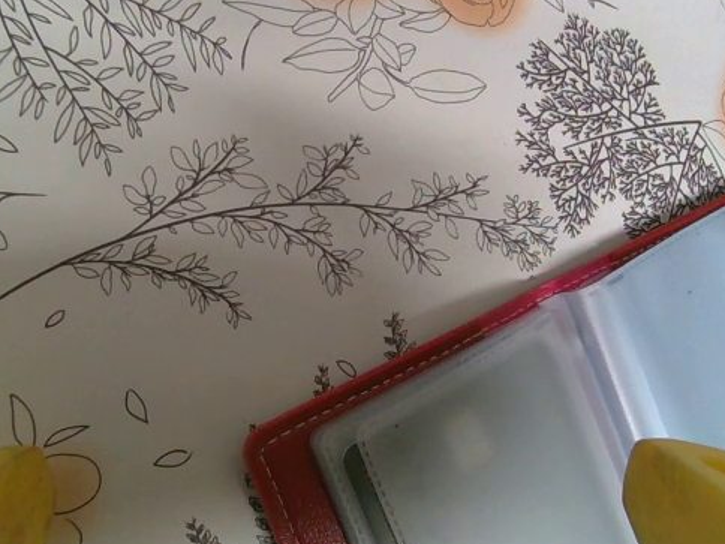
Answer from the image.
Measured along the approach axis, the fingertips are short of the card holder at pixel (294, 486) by 1.2cm.
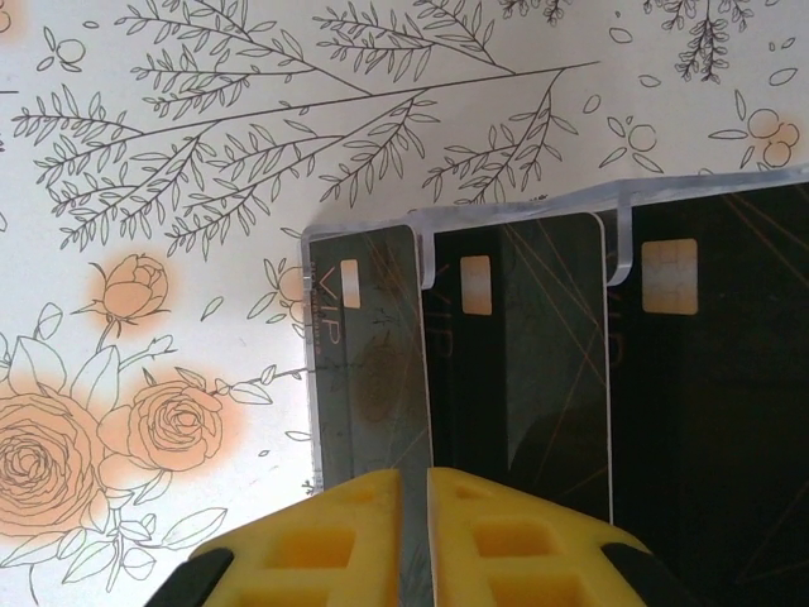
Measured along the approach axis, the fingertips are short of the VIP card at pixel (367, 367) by 3.2cm.
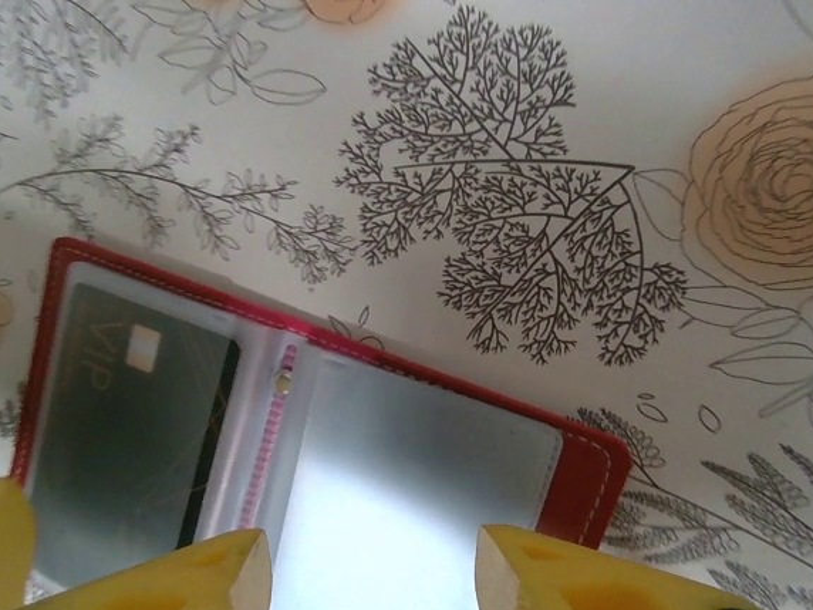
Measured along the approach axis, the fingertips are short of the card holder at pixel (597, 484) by 2.2cm.
